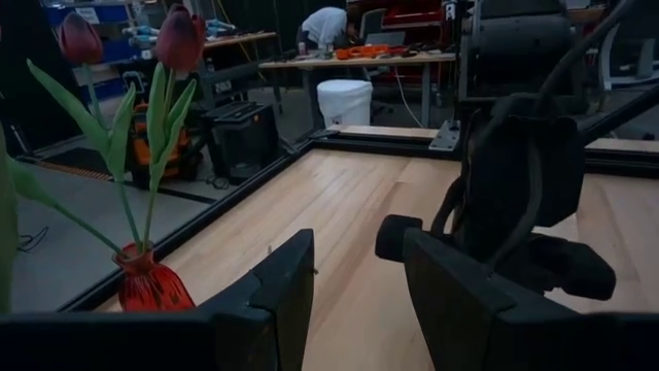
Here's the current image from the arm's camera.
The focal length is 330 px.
measured distance the surface at (57, 133) to the surface at (388, 190) = 14.8 feet
the surface at (57, 133) depth value = 12.2 feet
the surface at (388, 190) z-depth = 2.0 feet
the surface at (335, 31) depth from viewpoint = 9.8 feet
the surface at (164, 225) camera distance = 7.0 feet
estimated depth of the surface at (16, 275) = 6.1 feet
camera-to-surface at (278, 302) distance = 0.2 feet
